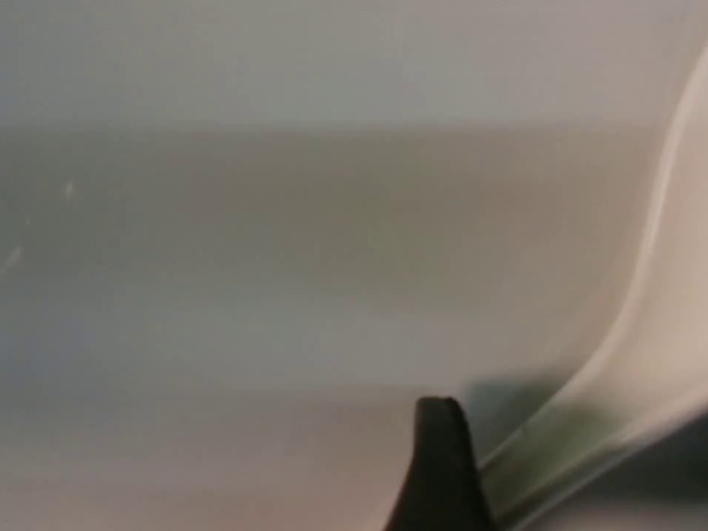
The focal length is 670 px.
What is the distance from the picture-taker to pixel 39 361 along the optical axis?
0.14 metres

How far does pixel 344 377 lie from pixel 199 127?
0.06m

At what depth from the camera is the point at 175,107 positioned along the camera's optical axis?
4.68 inches

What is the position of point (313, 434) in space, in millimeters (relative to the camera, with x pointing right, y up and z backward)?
(-8, -35, -137)

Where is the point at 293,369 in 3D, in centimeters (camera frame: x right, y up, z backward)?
(-1.2, -2.1, -13.3)

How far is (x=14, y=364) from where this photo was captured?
139 millimetres

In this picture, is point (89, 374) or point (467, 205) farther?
point (89, 374)

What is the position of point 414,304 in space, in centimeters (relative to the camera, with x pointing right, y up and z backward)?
(1.2, -0.8, -12.7)

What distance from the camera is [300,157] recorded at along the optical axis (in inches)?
4.69

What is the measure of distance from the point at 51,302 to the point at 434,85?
3.39 inches

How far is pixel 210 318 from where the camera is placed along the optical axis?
0.431 feet

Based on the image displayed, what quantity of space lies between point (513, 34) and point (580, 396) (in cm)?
7.2

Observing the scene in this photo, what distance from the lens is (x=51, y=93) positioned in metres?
0.12

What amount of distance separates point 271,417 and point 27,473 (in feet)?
0.18

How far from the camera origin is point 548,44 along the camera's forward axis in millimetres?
108

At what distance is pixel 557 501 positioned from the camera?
5.27 inches

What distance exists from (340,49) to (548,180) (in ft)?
0.14

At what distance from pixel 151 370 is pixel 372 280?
0.05 metres

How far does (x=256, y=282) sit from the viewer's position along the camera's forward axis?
12.8 cm
